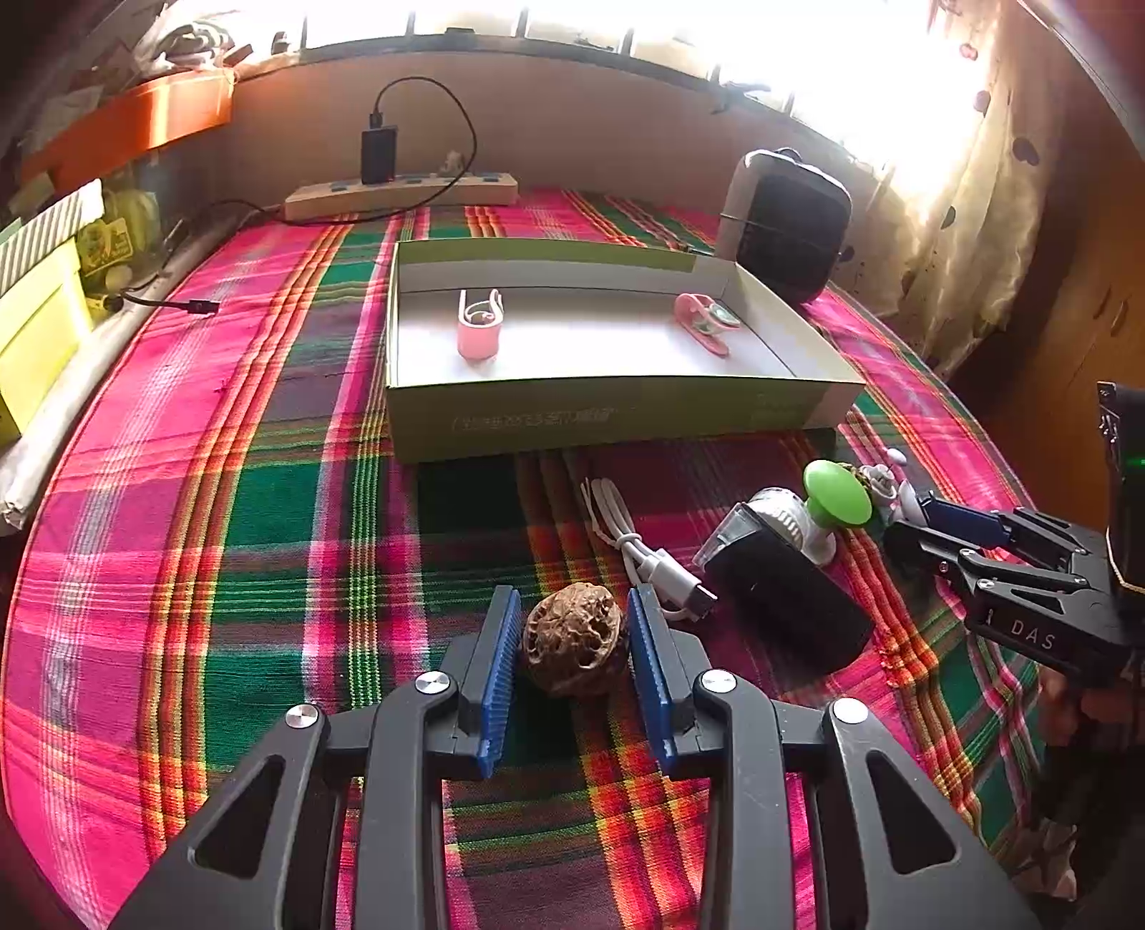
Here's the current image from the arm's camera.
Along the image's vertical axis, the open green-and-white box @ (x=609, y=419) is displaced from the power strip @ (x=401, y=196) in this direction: down.
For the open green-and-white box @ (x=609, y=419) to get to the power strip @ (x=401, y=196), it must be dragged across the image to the left.
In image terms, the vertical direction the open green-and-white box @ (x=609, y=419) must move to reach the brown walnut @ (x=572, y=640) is down.
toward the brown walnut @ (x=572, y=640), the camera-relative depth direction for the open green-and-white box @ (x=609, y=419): closer
